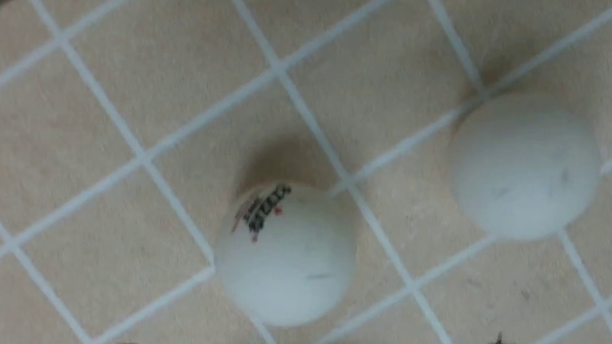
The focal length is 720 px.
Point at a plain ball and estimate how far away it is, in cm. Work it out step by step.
Location: (523, 148)
Endpoints: (451, 167), (600, 167)
Size in the image = 600 - 451 = 149 px
Physical size ≈ 3.7 cm
Depth = focal length · physical size / size in the image = 720 · 3.7 / 149 = 17.9 cm
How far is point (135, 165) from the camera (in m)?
0.21
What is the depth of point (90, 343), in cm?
22.6
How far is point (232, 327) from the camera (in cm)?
22.8
